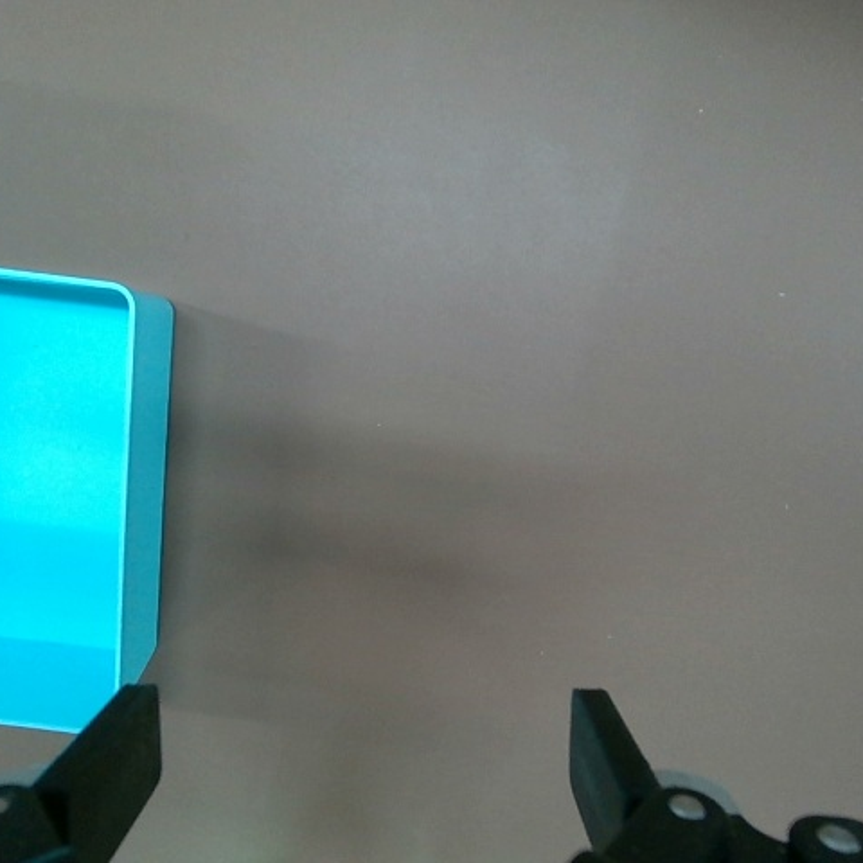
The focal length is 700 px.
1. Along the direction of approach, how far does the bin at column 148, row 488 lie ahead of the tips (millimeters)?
357 millimeters
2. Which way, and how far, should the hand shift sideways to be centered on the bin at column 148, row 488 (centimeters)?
18.8 centimeters left
